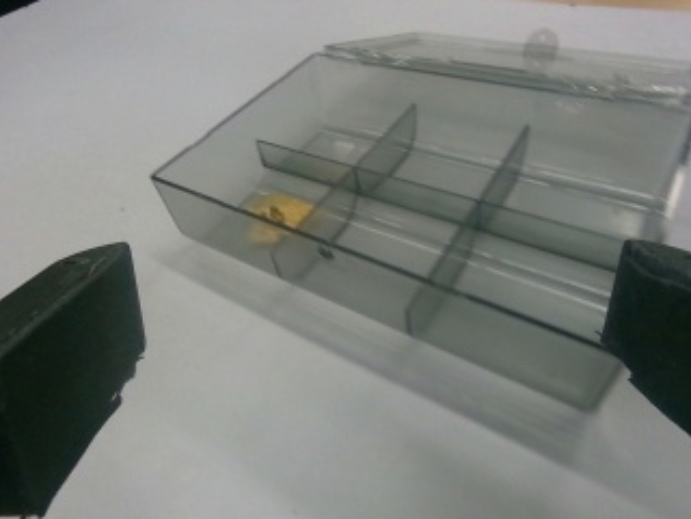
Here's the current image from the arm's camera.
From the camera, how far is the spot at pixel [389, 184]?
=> 0.210 metres
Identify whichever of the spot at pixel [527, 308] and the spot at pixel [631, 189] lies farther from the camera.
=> The spot at pixel [631, 189]
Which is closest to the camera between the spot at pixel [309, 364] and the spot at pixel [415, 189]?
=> The spot at pixel [309, 364]
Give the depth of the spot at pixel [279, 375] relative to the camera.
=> 0.174 metres
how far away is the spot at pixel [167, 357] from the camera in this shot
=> 0.185 metres
